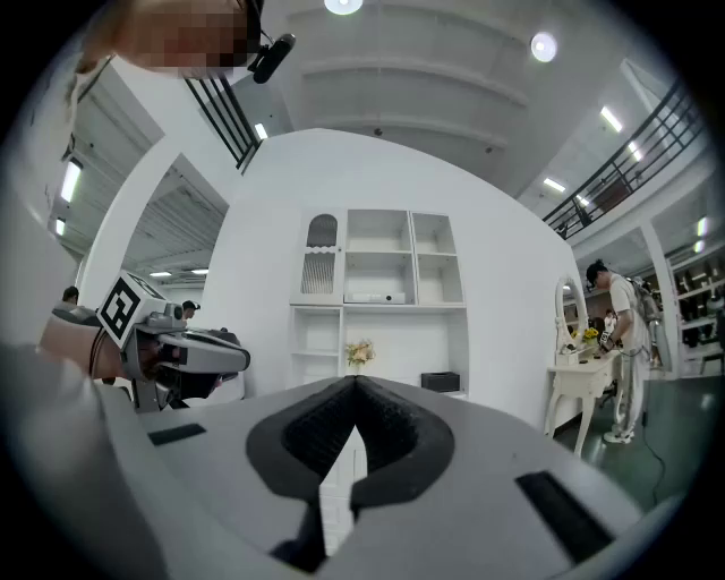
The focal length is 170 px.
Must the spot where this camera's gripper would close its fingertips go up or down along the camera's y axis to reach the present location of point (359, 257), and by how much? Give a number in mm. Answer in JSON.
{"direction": "up", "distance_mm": 263}

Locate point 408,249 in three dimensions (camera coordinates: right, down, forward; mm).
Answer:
(308, -263, 1038)

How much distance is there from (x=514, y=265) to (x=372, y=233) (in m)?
1.28

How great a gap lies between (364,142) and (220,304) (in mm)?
2309

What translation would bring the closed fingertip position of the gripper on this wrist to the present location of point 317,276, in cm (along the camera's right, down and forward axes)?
(-22.6, -13.5, 83.4)

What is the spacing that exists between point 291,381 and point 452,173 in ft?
7.67

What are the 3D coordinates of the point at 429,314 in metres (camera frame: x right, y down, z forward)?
(0.486, 0.158, 1.125)

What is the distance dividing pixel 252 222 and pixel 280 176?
643 millimetres

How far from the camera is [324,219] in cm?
104.4

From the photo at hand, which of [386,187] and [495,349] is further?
[386,187]

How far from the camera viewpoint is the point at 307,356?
1073 millimetres

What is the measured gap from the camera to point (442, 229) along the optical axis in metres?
1.14

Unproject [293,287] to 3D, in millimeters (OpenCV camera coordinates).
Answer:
(-367, -24, 925)

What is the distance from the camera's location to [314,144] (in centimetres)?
169.9

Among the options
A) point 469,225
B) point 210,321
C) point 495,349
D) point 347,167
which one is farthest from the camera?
point 347,167

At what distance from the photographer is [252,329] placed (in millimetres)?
1097

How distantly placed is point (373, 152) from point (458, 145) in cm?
395.6

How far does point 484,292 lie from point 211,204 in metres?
2.77

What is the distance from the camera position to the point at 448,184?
4.772 ft

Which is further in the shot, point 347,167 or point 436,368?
point 347,167

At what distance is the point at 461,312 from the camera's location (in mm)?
922

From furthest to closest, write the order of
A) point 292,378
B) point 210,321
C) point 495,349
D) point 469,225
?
point 469,225
point 210,321
point 495,349
point 292,378

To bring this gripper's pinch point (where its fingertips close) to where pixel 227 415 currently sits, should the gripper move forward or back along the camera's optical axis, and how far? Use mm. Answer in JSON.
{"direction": "back", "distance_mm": 57}

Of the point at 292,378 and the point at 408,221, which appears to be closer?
the point at 292,378

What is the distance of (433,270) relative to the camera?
1195 millimetres

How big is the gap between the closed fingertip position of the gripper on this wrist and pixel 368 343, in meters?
0.95

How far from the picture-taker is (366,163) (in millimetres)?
1542
